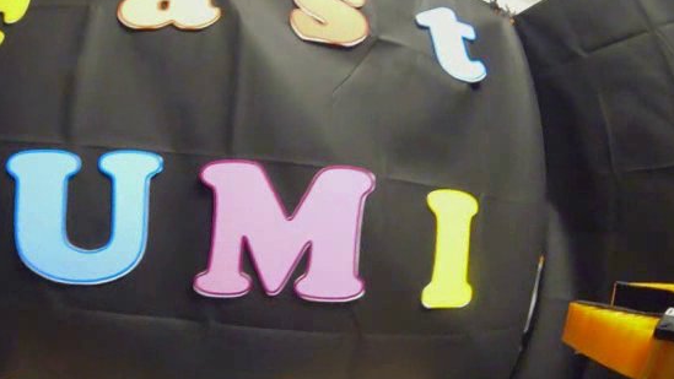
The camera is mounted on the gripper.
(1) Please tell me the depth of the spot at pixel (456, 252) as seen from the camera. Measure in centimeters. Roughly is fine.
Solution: Around 95 centimeters.
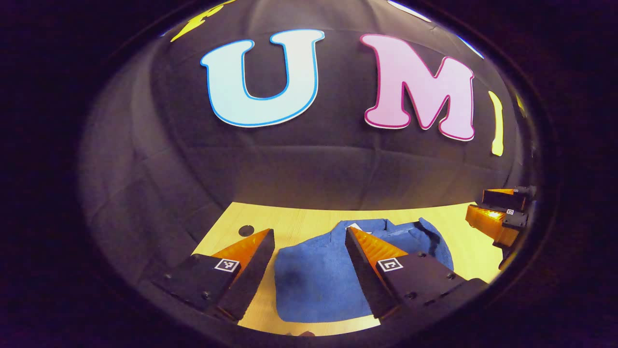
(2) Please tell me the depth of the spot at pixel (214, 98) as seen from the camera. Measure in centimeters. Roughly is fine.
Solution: Around 28 centimeters.
